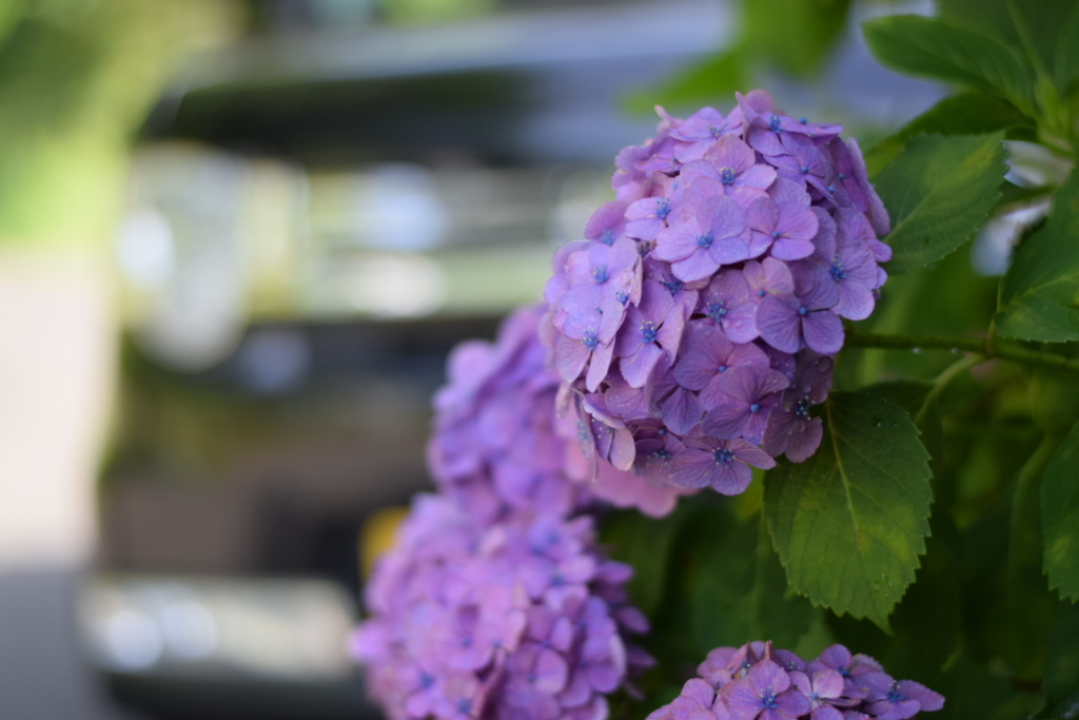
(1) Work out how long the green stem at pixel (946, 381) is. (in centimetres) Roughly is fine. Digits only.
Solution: 4
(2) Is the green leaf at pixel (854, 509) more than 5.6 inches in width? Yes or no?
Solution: No.
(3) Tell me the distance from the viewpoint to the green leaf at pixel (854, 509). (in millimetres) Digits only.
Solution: 643
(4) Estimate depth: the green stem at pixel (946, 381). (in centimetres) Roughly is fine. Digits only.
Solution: 72
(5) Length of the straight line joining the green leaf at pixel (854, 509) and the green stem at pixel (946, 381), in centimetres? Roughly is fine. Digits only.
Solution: 10
